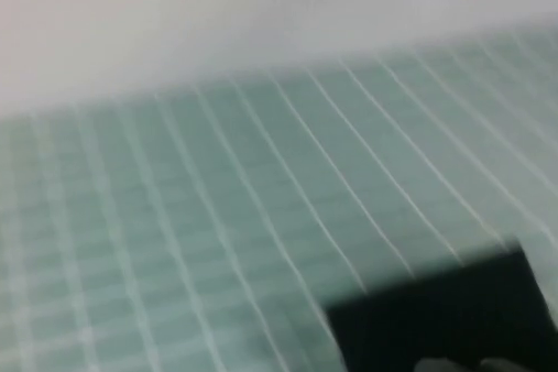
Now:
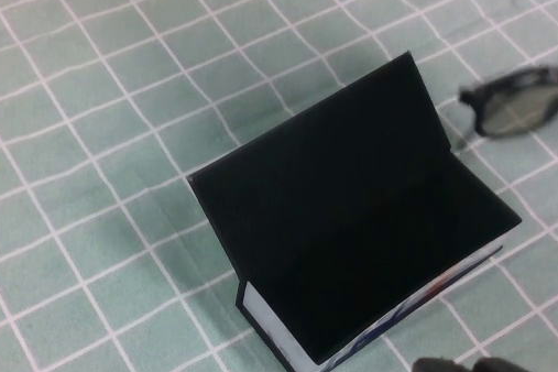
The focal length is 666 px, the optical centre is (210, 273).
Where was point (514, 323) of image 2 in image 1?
out of view
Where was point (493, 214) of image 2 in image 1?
out of view
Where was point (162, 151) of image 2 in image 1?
[300, 288]
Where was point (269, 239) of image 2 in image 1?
[377, 356]
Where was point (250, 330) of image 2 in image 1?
out of view
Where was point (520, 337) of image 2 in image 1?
out of view
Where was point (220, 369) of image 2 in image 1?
out of view
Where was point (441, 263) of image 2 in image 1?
out of view
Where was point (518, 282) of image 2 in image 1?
out of view
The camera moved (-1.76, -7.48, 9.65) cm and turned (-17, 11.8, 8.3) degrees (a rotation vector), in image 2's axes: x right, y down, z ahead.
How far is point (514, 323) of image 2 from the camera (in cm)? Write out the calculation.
Same point in image 1: out of view, so can't triangulate
Depth by eye ≈ 41.6 cm
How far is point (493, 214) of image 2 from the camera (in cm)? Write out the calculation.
Same point in image 1: out of view, so can't triangulate
Depth by eye ≈ 41.0 cm
